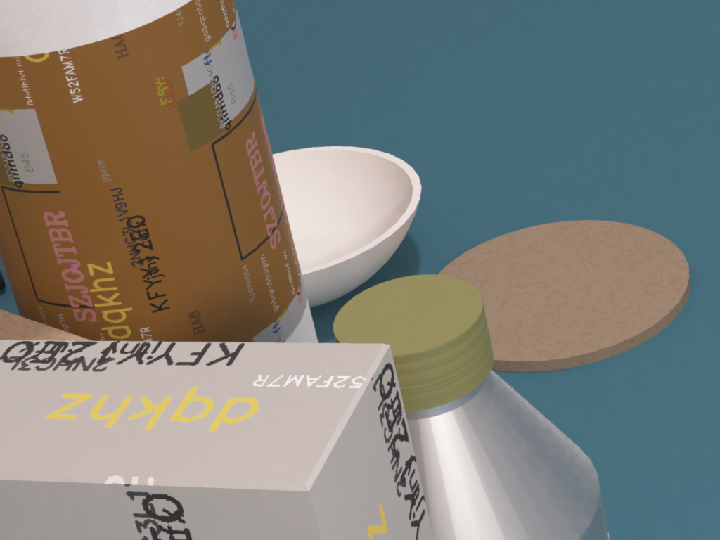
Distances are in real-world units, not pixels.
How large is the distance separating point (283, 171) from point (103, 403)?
0.416 meters

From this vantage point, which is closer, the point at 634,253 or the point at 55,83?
the point at 55,83

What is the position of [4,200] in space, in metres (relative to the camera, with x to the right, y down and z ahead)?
(-0.103, -0.020, 0.606)

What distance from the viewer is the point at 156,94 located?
0.583 meters

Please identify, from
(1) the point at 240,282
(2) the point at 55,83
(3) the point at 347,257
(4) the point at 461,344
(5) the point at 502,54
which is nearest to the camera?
(4) the point at 461,344

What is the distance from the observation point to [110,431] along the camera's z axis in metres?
0.363

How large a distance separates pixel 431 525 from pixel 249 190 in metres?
0.226

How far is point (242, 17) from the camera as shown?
98.8 cm

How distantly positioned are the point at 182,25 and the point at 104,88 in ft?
0.093

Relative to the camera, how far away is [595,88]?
2.772ft

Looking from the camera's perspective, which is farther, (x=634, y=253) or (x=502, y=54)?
(x=502, y=54)

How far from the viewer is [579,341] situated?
0.675 m

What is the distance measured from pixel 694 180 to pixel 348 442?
43.1cm

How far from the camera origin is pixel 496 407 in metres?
0.415

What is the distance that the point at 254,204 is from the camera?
0.619 meters

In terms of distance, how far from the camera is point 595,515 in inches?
16.65

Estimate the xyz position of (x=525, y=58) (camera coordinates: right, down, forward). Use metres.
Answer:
(0.070, -0.089, 0.883)

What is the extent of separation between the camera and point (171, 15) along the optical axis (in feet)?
1.897

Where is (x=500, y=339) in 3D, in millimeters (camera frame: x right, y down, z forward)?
(46, 23, 686)

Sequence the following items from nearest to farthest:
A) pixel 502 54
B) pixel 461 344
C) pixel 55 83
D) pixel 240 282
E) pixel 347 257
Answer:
pixel 461 344, pixel 55 83, pixel 240 282, pixel 347 257, pixel 502 54

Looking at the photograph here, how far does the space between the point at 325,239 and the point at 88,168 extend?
0.635ft

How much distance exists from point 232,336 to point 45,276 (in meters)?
0.058

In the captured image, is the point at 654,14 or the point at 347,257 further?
the point at 654,14
